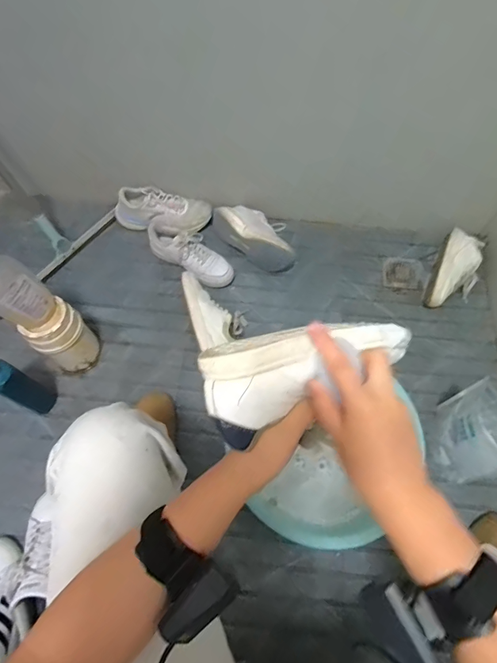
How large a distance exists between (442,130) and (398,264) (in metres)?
0.366

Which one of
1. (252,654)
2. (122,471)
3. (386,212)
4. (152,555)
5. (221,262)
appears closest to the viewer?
(152,555)

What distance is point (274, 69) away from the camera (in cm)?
98.5

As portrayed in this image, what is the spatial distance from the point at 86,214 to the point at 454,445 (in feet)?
3.138

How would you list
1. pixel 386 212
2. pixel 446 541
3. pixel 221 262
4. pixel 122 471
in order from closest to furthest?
pixel 446 541, pixel 122 471, pixel 221 262, pixel 386 212

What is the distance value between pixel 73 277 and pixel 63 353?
25.0 centimetres

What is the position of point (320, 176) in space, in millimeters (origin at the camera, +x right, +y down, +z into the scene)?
(218, -469, 1157)

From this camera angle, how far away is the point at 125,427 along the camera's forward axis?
393 millimetres

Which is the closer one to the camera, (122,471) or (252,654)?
(122,471)

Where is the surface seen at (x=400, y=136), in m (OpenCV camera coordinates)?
(0.409, -0.525, 1.027)

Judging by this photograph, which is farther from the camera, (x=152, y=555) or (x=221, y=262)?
(x=221, y=262)

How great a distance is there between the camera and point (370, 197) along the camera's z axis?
1079 mm

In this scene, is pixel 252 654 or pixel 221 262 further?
pixel 221 262

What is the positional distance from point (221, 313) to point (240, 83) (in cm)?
59.7

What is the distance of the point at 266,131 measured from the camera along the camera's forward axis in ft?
3.484

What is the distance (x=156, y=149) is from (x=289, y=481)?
0.817m

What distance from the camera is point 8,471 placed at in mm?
800

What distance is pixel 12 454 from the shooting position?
31.91 inches

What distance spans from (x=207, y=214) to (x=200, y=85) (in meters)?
0.294

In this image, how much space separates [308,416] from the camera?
334mm

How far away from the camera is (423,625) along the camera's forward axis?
0.912 feet

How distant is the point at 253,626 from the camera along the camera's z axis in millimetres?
689

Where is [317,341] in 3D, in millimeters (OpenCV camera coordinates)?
(59, 9, 324)
